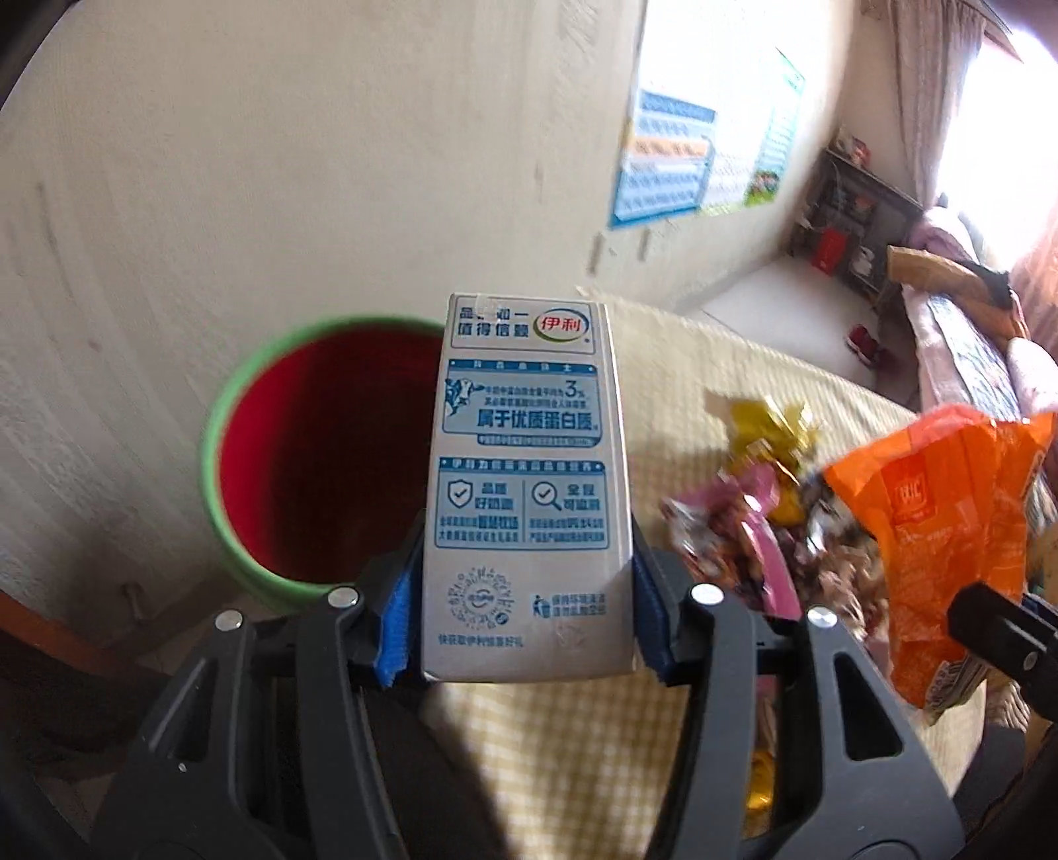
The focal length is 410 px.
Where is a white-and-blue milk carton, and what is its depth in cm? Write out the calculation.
Location: (526, 477)
Endpoints: (428, 488), (628, 490)
Size in pixels = sqrt((628 - 428)^2 + (490 - 488)^2) = 200 px
True size: about 5.0 cm
Depth = focal length * true size / size in pixels = 410 * 5.0 / 200 = 10.2 cm
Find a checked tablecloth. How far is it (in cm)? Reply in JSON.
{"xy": [569, 741], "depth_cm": 16.0}
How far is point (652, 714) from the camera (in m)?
0.171
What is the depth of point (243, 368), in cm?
26.6
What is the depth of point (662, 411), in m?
0.323
